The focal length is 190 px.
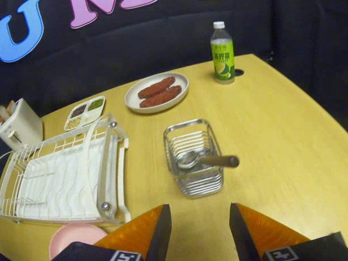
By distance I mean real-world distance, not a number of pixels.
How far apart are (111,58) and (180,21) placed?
0.322 metres

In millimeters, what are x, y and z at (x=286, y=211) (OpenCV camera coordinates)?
(164, 141, 216)

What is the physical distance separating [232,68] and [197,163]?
0.352 m

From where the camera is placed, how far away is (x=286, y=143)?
0.308 meters

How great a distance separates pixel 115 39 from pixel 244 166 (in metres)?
0.680

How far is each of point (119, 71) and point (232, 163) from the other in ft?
2.320

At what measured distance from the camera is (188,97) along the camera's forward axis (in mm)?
505

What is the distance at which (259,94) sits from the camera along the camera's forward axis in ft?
1.441

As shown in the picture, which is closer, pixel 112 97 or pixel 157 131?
pixel 157 131

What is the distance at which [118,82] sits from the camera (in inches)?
29.71

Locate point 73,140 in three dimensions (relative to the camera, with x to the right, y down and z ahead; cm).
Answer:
(-30.2, 3.1, 49.5)

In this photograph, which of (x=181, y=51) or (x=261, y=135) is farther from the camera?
(x=181, y=51)

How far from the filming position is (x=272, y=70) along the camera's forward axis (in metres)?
0.513

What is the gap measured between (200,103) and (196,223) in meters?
0.332

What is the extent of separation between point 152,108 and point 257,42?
2.211 feet

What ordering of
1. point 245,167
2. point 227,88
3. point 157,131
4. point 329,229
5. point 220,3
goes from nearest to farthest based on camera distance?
point 329,229, point 245,167, point 157,131, point 227,88, point 220,3

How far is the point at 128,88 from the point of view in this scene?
645 millimetres

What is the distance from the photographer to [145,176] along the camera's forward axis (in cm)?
34.4

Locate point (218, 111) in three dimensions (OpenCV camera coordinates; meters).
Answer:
(0.106, -0.053, 0.431)

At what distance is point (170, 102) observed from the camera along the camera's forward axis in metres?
0.453

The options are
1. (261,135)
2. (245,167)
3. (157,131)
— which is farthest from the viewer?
(157,131)

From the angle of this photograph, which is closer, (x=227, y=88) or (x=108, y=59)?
(x=227, y=88)

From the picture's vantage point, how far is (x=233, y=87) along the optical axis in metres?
0.489
